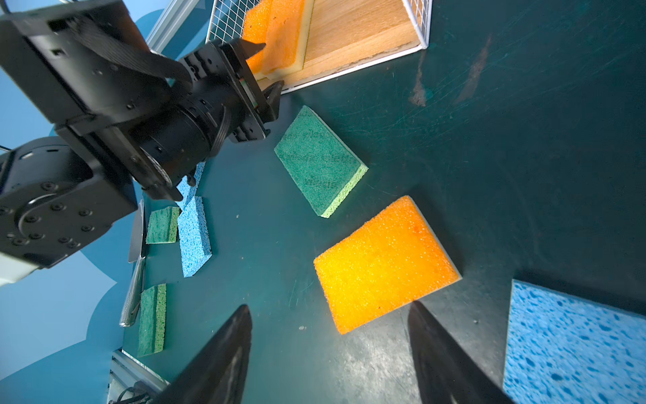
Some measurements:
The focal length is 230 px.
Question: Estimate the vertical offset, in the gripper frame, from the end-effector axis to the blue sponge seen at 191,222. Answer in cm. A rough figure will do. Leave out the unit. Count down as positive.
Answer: 15

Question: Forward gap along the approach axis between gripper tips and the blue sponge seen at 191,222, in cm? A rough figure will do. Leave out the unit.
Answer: 29

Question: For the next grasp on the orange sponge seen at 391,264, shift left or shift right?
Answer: right

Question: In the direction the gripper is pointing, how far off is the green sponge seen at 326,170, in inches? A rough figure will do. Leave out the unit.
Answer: 7

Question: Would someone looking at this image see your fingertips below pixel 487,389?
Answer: no

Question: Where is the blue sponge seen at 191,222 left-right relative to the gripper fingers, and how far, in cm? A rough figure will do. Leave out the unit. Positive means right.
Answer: -25

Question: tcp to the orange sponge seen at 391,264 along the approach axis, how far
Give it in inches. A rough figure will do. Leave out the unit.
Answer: 3

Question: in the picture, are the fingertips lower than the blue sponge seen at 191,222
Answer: yes

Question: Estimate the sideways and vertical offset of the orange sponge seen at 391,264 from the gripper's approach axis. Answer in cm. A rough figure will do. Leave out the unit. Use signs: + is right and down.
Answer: 6, 5

